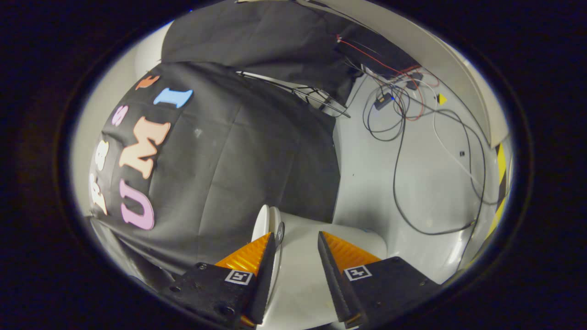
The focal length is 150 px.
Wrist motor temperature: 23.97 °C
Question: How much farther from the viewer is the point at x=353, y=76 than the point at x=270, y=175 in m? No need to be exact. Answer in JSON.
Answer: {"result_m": 0.28}

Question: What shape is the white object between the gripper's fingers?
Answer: It is rounded, like a cylinder.

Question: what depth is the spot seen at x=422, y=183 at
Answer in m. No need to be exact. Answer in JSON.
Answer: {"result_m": 0.27}

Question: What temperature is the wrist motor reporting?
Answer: 23.97 °C

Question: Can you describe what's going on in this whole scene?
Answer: A gripper with two orange-and-black fingers is positioned around a white, rounded object. Beyond it, dark cloth with colourful letters covers one side, while loose cables lie across a pale surface on the other. The wide fisheye view is surrounded by a black border.

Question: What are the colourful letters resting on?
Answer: The colourful letters are on the dark cloth.

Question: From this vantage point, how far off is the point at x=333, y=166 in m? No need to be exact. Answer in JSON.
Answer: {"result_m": 0.74}

